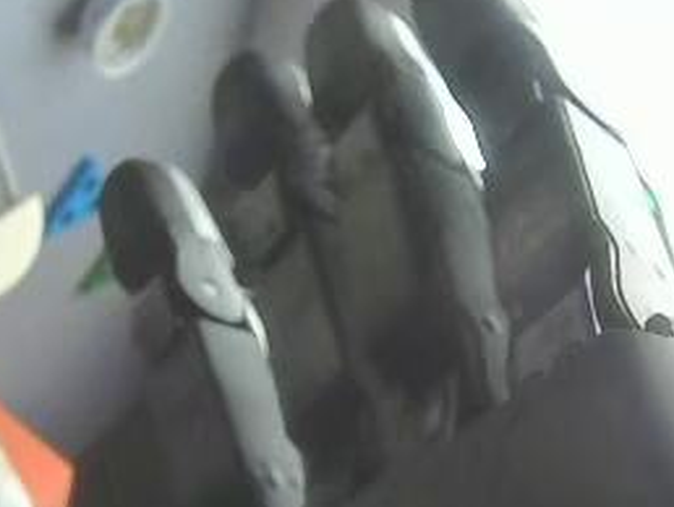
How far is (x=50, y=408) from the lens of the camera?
1.929 ft

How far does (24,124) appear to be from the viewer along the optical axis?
1.186 ft

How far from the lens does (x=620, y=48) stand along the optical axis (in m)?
0.391

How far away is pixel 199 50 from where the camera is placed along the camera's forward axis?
1.463ft
